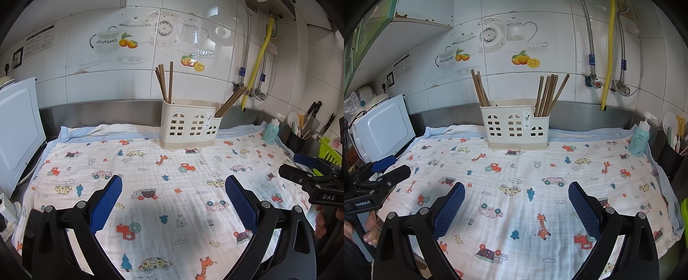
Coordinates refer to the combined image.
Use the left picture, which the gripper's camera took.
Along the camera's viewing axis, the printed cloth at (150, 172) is 31.3 cm out.
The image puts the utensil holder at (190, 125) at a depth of 38.2 cm.
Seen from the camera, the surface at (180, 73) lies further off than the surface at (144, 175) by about 14.6 cm.
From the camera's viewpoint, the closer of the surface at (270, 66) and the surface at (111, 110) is the surface at (111, 110).
